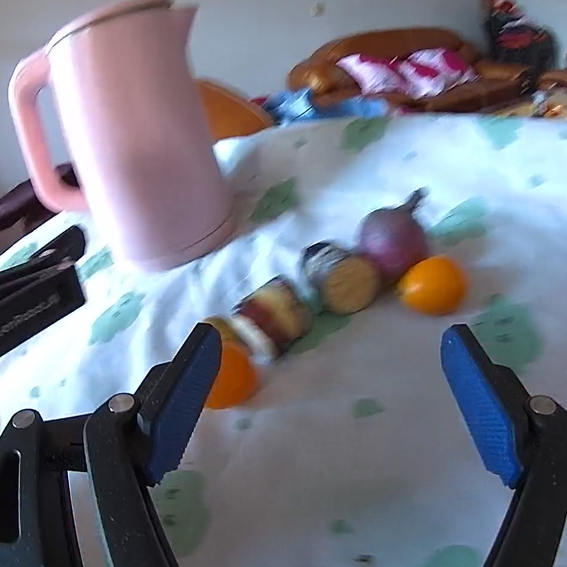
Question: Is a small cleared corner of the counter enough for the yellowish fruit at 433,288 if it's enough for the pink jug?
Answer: Yes.

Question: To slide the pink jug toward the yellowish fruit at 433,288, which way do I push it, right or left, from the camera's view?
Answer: Right.

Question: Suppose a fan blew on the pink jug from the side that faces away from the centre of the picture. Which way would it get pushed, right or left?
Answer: Right.

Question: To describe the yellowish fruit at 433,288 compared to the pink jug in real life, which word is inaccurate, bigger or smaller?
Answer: Bigger.

